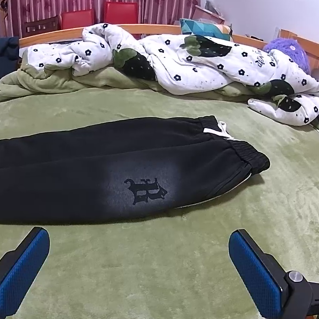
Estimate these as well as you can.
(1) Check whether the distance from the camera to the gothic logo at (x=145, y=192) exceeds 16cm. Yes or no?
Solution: Yes.
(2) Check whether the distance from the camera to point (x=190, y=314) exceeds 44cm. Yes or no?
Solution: No.
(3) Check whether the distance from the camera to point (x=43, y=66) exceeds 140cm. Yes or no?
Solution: No.
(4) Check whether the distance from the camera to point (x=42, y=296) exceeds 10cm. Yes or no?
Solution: Yes.
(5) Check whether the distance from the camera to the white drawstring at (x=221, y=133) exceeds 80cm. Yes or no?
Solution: No.
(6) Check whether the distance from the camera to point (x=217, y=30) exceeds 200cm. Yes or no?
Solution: No.
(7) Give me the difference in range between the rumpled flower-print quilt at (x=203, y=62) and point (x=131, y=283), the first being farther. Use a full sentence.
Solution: Along the optical axis, the rumpled flower-print quilt at (x=203, y=62) is offset behind point (x=131, y=283) by 51.5cm.
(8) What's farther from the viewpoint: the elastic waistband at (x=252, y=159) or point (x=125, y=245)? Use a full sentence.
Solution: Checking the elastic waistband at (x=252, y=159) against point (x=125, y=245), the farther from the camera turns out to be the elastic waistband at (x=252, y=159).
